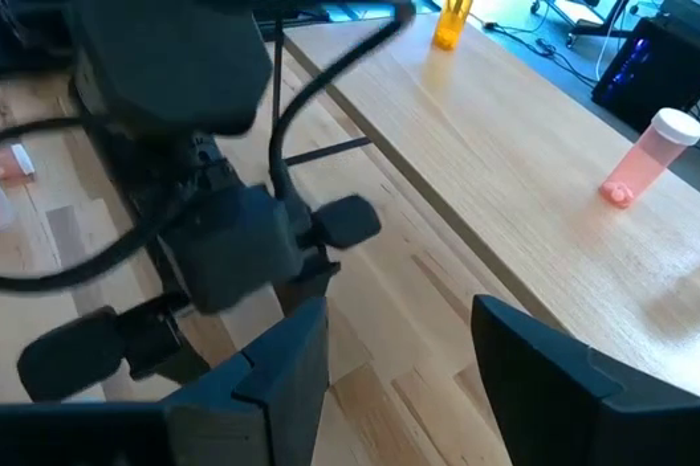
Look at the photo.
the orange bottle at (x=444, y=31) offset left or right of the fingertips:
right by 0.057 m
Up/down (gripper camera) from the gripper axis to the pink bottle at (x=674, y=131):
up
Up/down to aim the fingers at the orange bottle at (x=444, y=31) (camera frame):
up
